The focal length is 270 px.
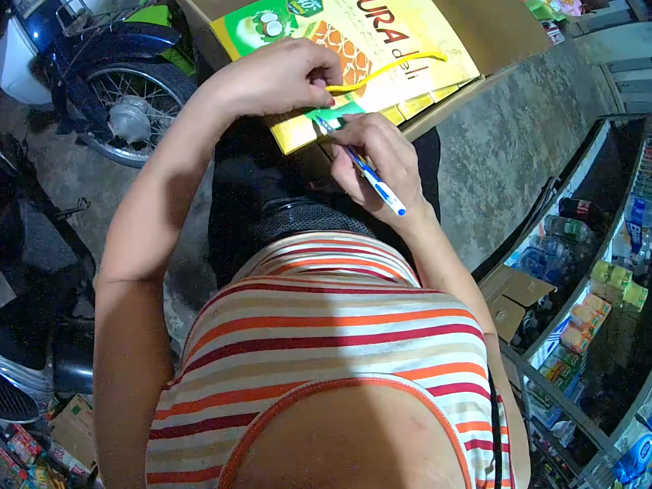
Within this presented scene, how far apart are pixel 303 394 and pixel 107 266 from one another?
209 millimetres

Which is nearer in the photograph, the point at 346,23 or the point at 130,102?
the point at 346,23

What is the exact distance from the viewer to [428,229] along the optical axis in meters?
0.280

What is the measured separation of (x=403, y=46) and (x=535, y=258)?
115.2 cm

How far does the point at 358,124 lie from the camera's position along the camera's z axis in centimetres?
22.2

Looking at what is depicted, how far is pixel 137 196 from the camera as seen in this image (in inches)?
7.07

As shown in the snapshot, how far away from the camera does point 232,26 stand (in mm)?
225

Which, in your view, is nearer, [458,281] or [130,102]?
[458,281]

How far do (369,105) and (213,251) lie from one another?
0.353 meters

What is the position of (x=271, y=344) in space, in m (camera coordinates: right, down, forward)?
(-0.034, 0.064, 0.161)

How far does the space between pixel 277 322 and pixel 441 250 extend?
0.211 meters

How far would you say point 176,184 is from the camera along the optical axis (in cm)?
19.2

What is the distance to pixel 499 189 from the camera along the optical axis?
1.082 metres

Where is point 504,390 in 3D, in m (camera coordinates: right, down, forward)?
(0.202, 0.160, 0.218)

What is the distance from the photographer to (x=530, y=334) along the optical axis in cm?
69.6

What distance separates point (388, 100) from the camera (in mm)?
274

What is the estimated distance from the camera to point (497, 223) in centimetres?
111.2

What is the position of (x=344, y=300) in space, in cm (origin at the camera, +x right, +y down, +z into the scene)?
(1.4, 4.0, 19.2)

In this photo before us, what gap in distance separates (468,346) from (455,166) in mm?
1037

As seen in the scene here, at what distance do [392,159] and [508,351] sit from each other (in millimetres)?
840
